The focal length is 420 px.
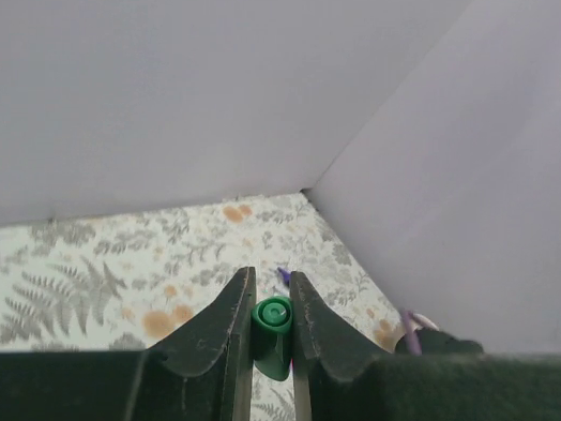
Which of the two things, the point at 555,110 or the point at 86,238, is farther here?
the point at 555,110

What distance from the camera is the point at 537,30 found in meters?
0.720

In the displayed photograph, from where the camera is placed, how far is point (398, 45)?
0.752 m

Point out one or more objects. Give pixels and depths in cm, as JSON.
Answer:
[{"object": "small green pen cap", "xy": [272, 336], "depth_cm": 11.6}]

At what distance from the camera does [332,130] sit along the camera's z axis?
853 mm

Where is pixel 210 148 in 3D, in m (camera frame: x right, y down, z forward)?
(-0.107, -0.094, 0.644)

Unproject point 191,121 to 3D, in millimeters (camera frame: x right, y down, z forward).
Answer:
(-121, -120, 572)

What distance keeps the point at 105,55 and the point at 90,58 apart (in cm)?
1.5

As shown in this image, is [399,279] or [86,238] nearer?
[86,238]

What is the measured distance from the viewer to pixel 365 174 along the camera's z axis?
935 millimetres

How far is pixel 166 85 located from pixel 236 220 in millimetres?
317

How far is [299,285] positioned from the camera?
126mm

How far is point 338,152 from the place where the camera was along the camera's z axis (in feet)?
3.136

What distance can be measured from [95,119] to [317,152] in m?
0.504

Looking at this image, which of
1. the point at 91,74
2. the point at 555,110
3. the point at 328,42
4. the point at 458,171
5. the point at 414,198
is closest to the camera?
the point at 91,74

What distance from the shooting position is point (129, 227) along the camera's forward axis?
1.982 feet

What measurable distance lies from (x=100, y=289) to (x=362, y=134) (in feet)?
2.104

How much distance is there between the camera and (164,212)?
668 mm
